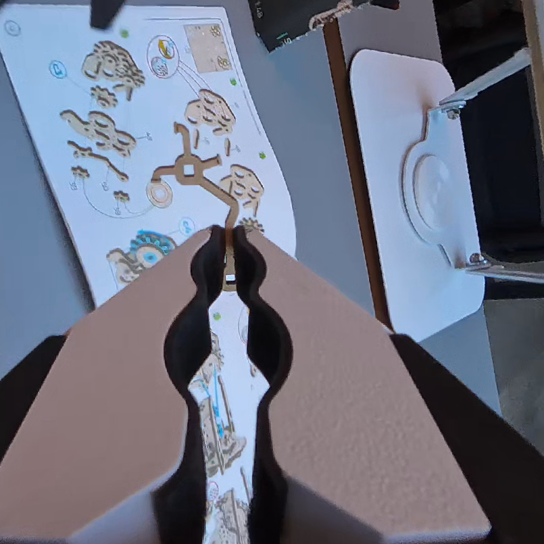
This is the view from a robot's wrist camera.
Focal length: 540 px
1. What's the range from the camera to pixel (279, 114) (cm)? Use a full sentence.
Pixel (279, 114) has a depth from the camera of 34 cm.
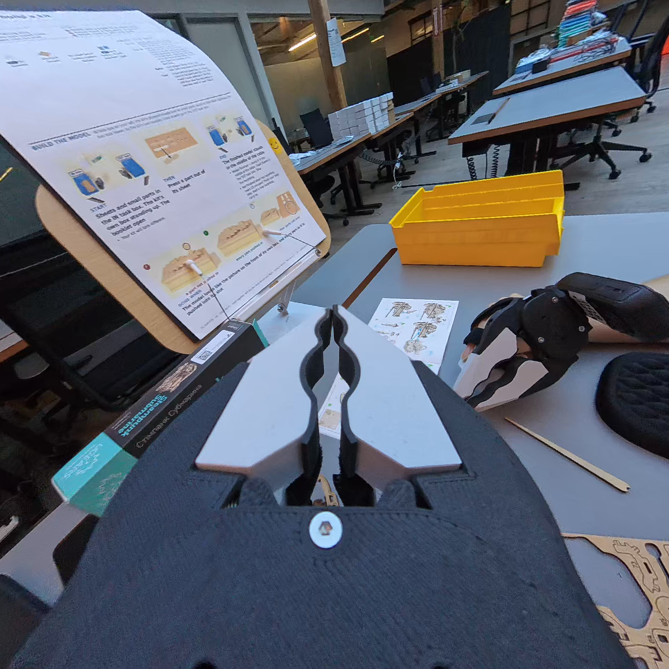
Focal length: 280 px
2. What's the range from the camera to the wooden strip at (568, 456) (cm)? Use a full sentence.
The wooden strip at (568, 456) has a depth from the camera of 27 cm.
